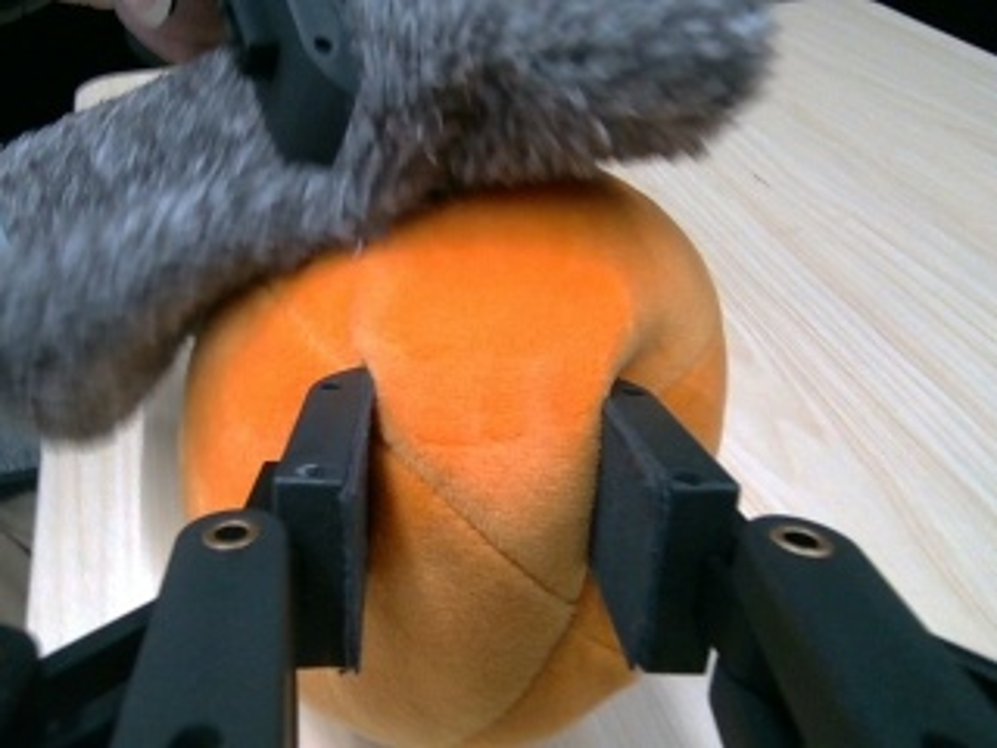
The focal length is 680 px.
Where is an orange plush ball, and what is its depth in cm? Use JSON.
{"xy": [531, 294], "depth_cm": 9.4}
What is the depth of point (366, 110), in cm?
9.9
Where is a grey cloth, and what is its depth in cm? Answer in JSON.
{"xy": [144, 204], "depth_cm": 11.7}
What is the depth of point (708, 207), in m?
0.332
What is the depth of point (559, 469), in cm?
8.6
